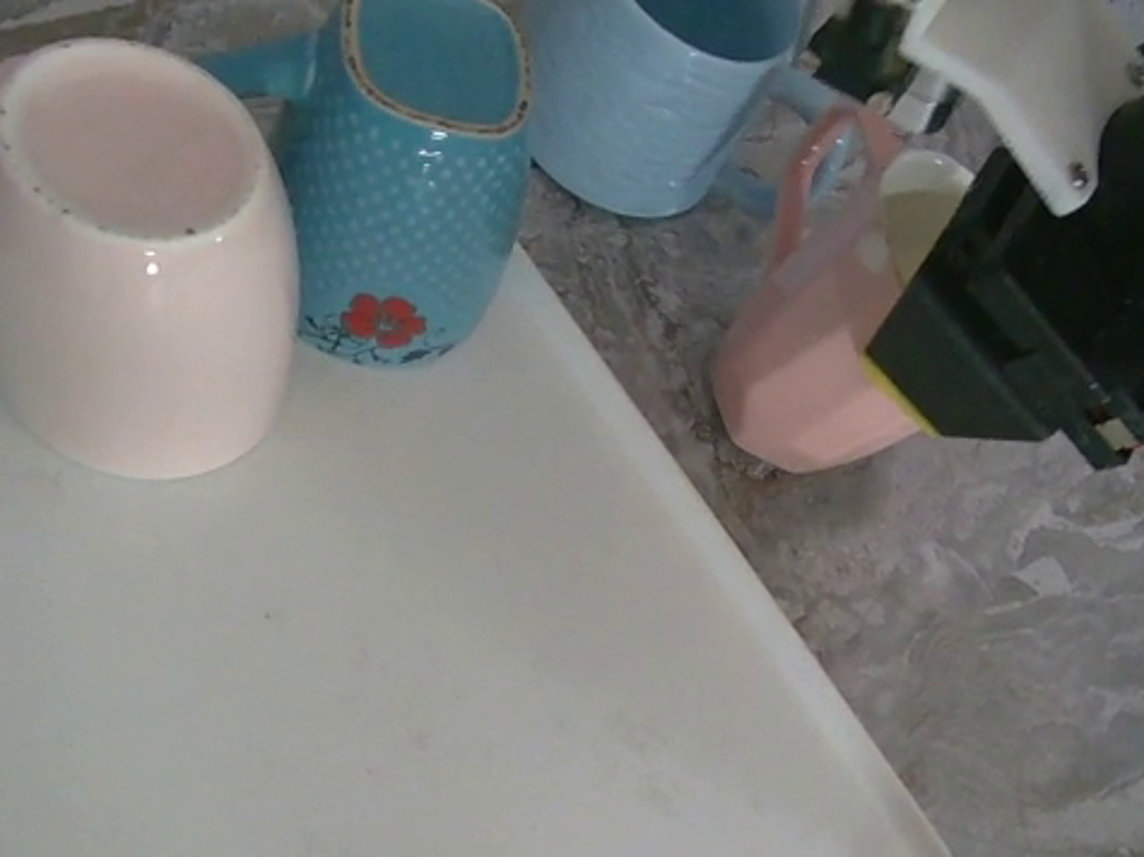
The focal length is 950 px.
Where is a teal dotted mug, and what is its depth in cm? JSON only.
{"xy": [413, 174], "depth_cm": 25.0}
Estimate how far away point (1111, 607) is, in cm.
46.8
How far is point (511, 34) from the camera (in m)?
0.259
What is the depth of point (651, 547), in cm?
35.4
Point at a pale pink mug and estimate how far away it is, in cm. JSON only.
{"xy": [138, 261], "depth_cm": 20.2}
